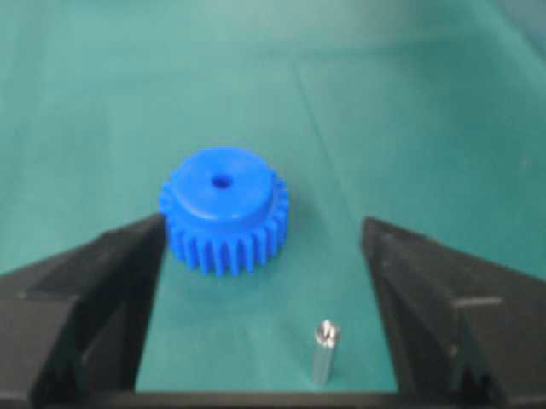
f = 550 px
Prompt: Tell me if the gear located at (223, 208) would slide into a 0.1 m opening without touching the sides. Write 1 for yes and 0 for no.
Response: 1

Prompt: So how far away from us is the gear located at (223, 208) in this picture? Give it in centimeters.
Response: 31.3

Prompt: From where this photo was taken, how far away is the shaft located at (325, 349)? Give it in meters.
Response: 0.267

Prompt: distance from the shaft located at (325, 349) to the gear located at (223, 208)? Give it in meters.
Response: 0.098

